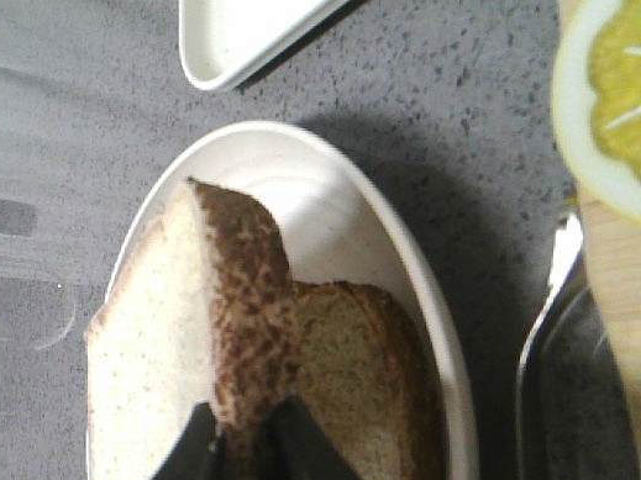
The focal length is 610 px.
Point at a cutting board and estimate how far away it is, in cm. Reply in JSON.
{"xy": [611, 237], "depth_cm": 11.2}
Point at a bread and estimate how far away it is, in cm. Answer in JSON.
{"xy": [364, 385], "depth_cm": 14.9}
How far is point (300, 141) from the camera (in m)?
0.169
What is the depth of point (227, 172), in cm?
21.9
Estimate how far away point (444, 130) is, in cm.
16.6
